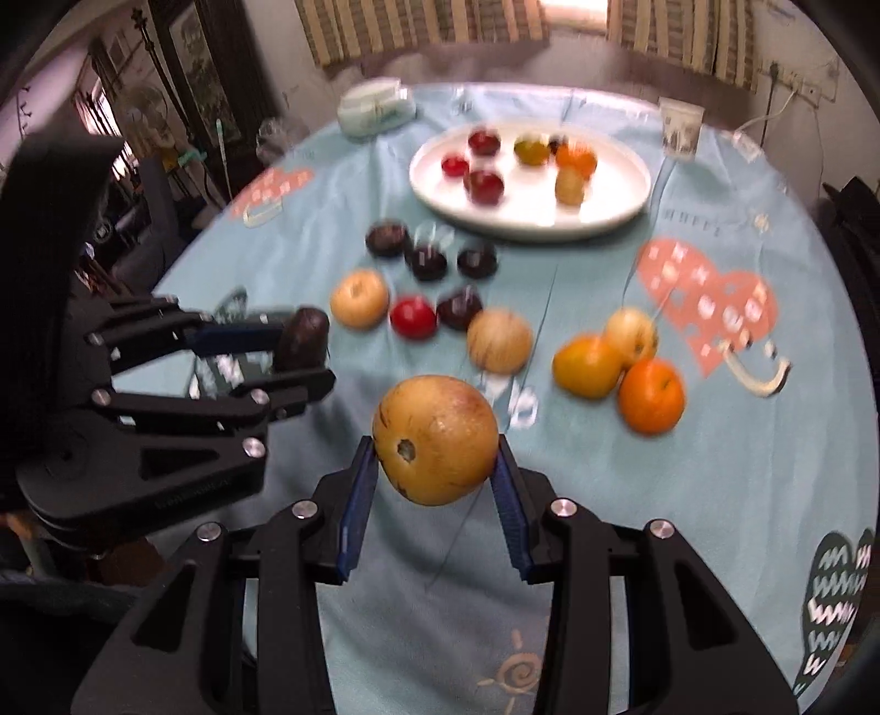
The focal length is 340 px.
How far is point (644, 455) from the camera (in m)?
0.171
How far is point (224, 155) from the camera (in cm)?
124.8
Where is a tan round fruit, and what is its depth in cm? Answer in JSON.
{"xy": [434, 440], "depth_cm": 9.8}
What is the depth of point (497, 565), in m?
0.156
